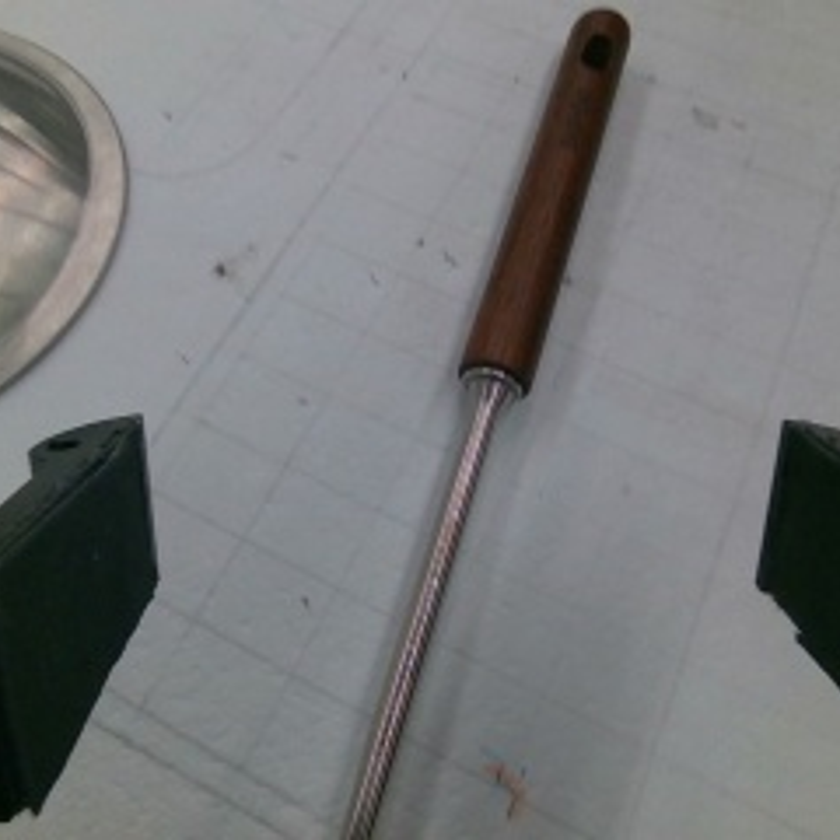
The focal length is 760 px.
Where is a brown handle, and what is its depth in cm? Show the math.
Position in the image: (512, 316)
Edge pixels: (518, 187), (579, 206)
Apparent size = sqrt((579 - 518)^2 + (206 - 187)^2) = 64 px
True size ≈ 1.6 cm
Distance from the camera = focal length * true size / apparent size = 760 * 1.6 / 64 = 19.0 cm
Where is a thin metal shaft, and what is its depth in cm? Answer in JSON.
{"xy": [498, 390], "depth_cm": 17.2}
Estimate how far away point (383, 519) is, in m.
0.170
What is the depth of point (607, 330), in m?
0.191
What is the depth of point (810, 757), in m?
0.151
